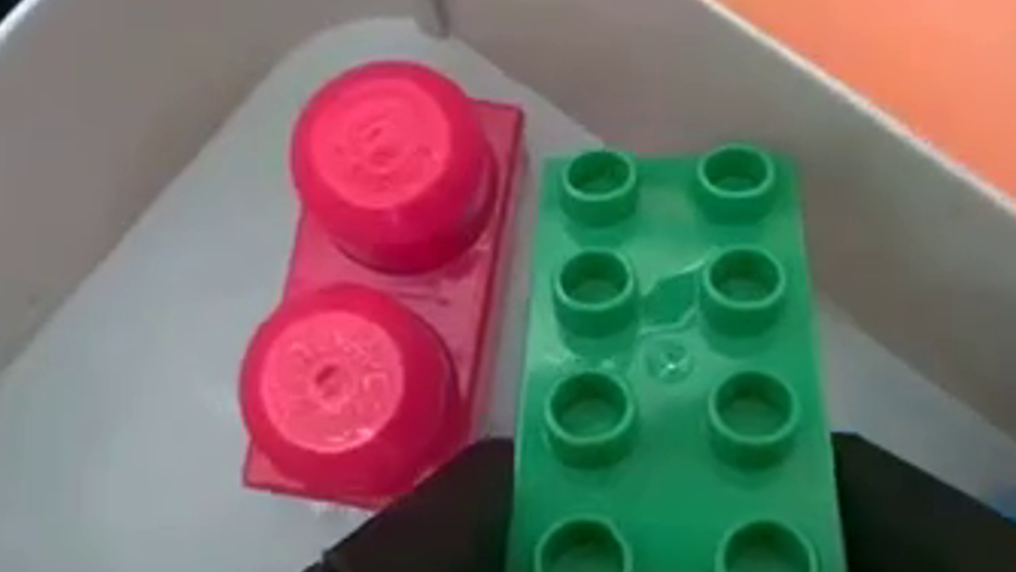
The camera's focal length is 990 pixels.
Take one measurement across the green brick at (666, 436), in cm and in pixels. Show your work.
Real size ≈ 3.0 cm
Endpoints: (518, 436), (828, 436)
Apparent size = 828 − 518 = 310 px
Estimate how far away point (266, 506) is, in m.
0.15
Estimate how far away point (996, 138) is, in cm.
16.3
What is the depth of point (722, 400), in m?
0.10
